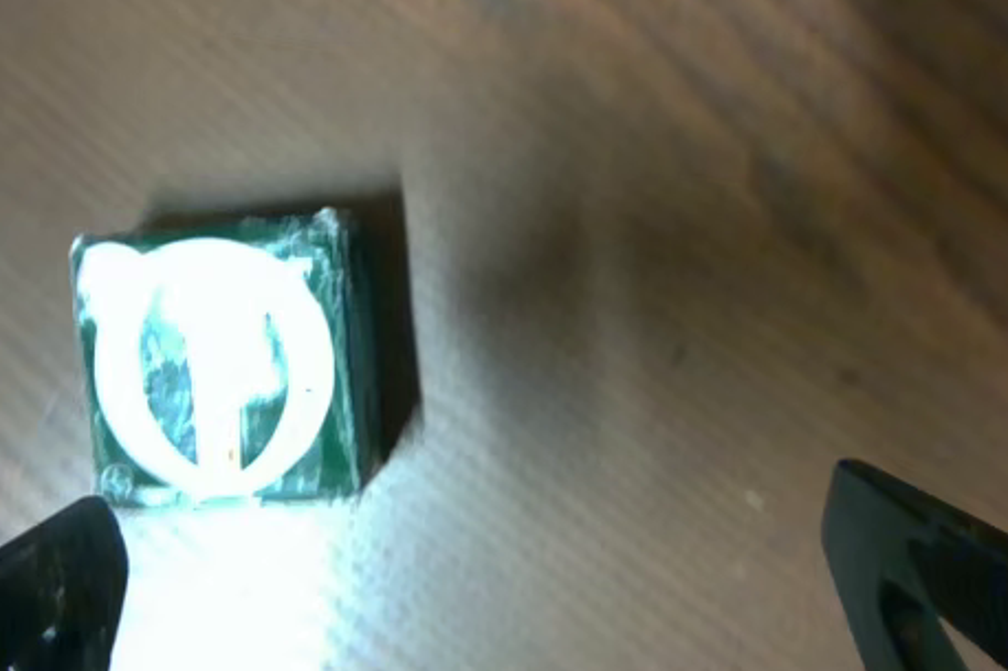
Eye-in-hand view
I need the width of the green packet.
Approx. 6.4 cm
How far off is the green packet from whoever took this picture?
Approx. 15.4 cm
